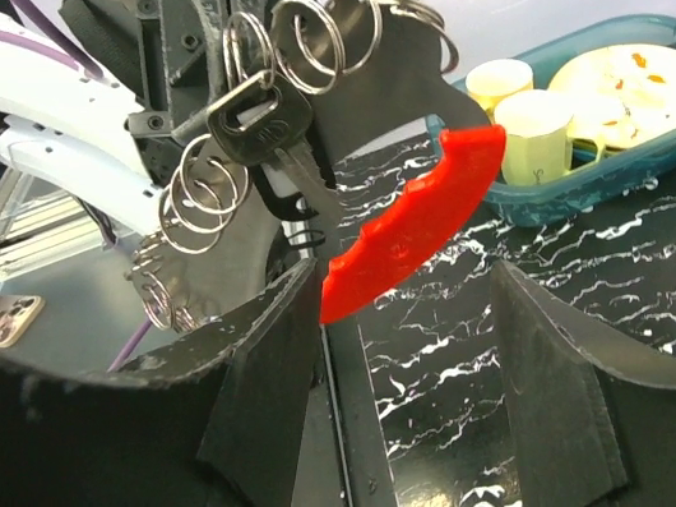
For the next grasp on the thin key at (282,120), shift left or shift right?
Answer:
That's left.
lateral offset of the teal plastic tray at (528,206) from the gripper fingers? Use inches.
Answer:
5.3 inches right to line up with the teal plastic tray at (528,206).
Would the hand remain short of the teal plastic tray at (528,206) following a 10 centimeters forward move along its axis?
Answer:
Yes
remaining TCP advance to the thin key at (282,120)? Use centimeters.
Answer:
The thin key at (282,120): 1.6 centimeters.
